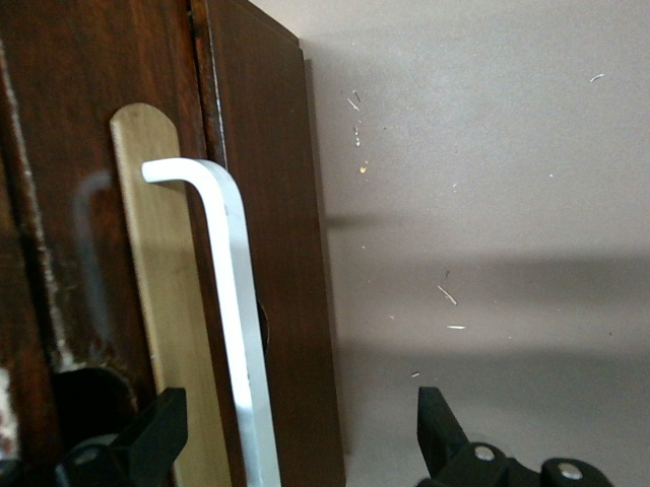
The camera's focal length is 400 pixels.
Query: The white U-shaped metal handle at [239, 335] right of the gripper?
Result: Nope
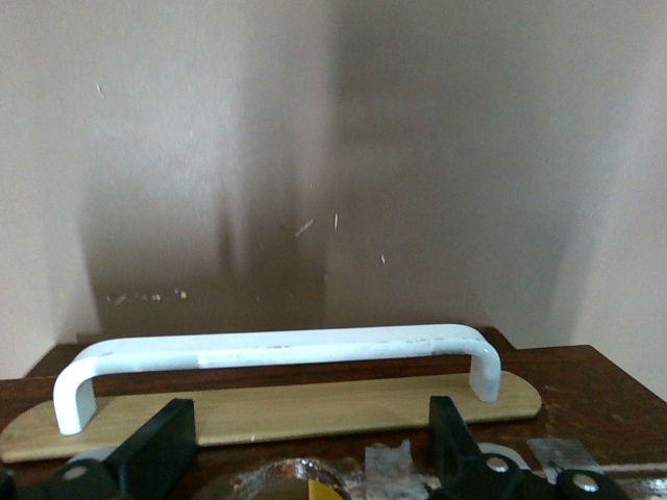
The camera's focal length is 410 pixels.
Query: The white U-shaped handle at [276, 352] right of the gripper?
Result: Nope
